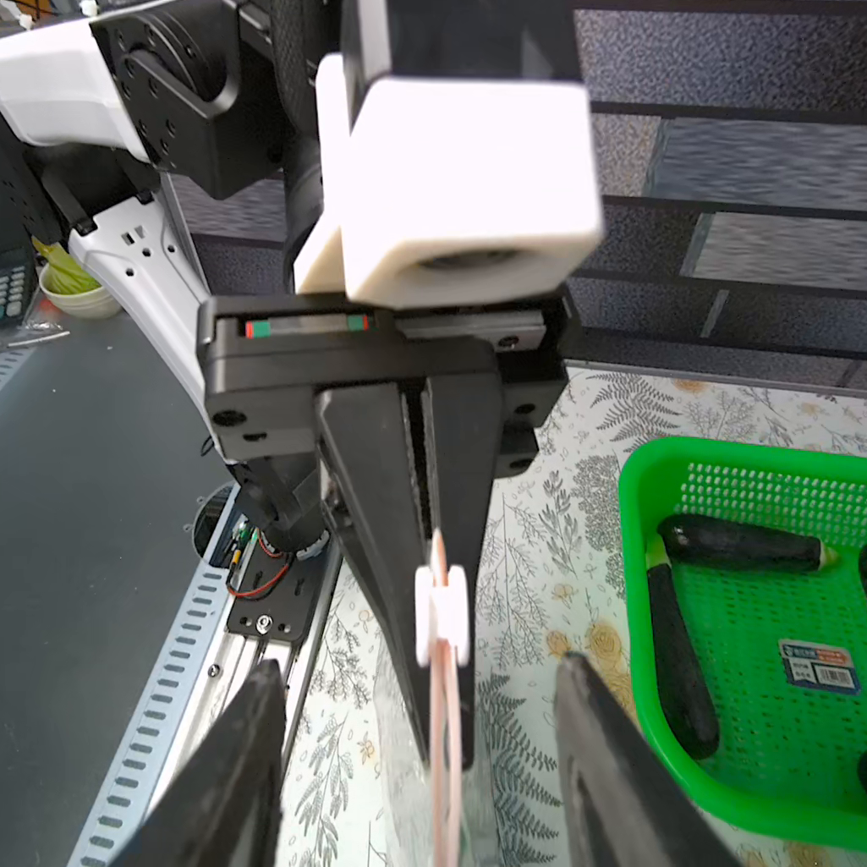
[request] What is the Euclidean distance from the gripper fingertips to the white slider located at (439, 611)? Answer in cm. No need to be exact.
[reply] It measures 3 centimeters.
